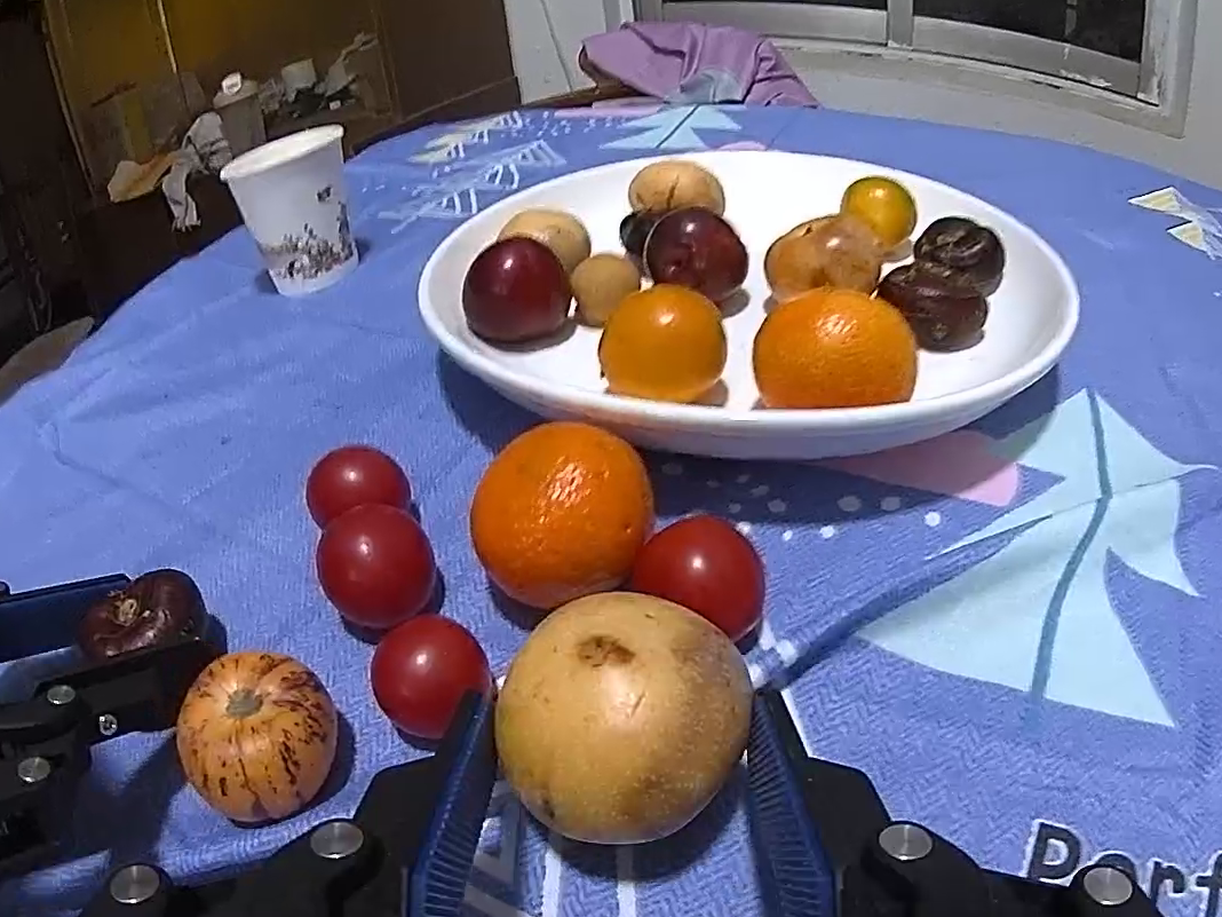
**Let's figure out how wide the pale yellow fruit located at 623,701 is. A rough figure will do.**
4 cm

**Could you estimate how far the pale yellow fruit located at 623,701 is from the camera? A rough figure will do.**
10 cm

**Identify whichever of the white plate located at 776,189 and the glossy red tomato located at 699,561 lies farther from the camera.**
the white plate

